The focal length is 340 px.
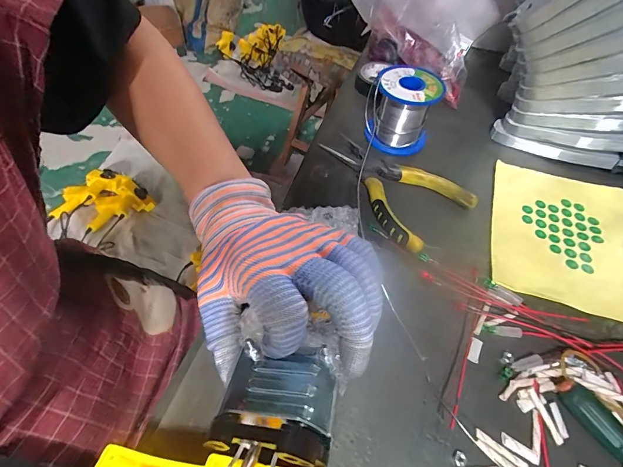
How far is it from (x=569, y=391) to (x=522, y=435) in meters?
0.042

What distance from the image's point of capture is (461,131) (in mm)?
395

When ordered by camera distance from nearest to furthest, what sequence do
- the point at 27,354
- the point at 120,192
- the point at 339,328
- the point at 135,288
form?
the point at 339,328
the point at 27,354
the point at 135,288
the point at 120,192

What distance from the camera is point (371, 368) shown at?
222 mm

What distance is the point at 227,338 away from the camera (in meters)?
0.203

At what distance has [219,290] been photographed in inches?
8.20

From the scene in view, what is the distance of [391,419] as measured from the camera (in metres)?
0.210

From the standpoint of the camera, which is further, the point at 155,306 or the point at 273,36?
the point at 273,36

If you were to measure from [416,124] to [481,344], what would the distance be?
219 mm

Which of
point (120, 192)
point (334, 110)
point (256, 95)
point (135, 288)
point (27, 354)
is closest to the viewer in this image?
point (27, 354)

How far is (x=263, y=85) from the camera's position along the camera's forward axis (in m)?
1.868

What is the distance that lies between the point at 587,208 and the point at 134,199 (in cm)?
124.2

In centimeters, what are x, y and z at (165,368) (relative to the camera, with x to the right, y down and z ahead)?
(-14.4, 13.3, 33.5)

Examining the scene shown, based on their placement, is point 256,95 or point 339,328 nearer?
point 339,328

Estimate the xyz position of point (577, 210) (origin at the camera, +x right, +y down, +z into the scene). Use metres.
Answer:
(0.254, -0.022, 0.325)

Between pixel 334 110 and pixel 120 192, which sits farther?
pixel 120 192

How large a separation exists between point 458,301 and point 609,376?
0.104 metres

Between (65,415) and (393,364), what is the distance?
0.234m

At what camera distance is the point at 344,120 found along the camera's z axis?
396mm

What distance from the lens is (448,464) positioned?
0.197 m

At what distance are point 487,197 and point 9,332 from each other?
382 mm

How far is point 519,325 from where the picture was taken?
0.246 metres

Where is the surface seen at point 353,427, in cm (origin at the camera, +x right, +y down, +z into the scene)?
(2.5, 11.7, 20.6)
